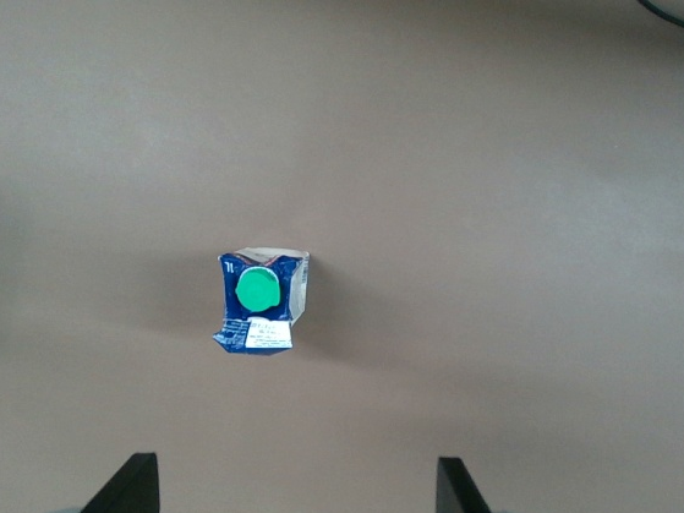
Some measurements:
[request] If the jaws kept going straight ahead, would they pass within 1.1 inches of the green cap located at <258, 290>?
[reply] no
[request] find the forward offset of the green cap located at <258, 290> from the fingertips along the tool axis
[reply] Close to 0.199 metres.
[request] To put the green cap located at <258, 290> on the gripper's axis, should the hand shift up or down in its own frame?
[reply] Shift up.
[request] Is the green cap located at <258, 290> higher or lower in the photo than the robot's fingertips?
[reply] The green cap located at <258, 290> is higher in the photo.
